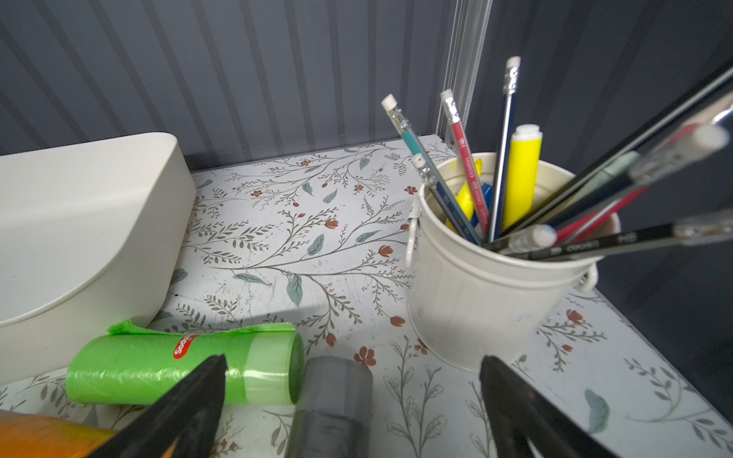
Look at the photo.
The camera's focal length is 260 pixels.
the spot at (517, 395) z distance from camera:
7 centimeters
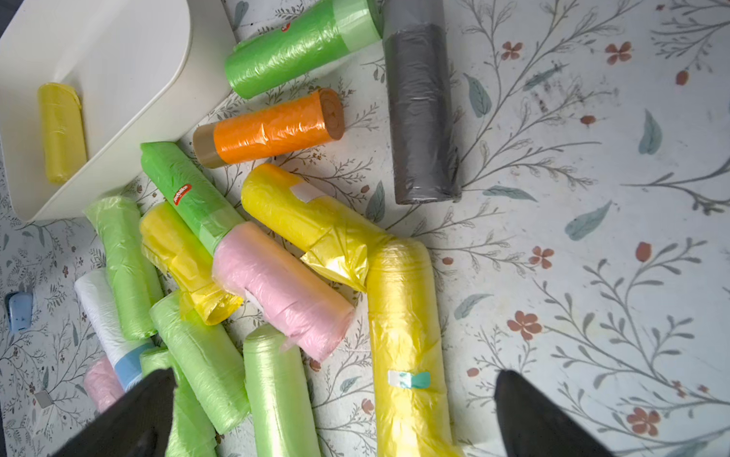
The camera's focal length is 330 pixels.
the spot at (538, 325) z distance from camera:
25 centimeters
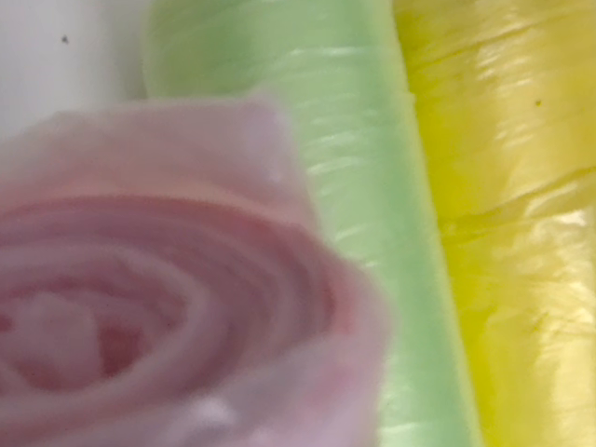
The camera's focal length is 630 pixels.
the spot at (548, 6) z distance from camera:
15 centimeters
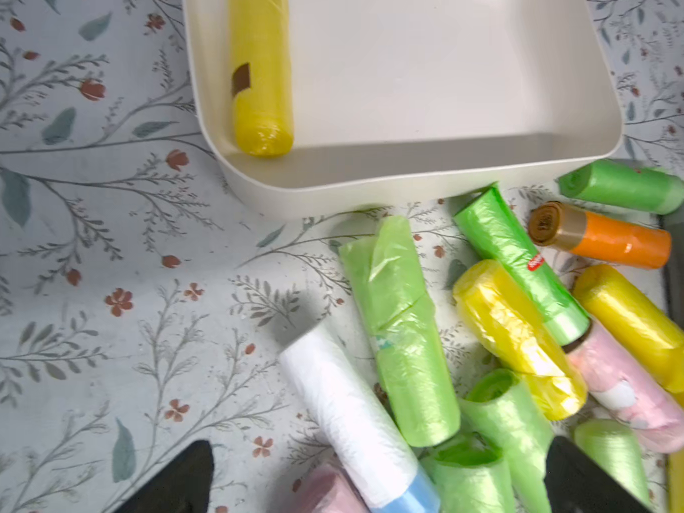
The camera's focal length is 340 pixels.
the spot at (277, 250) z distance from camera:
27 centimeters
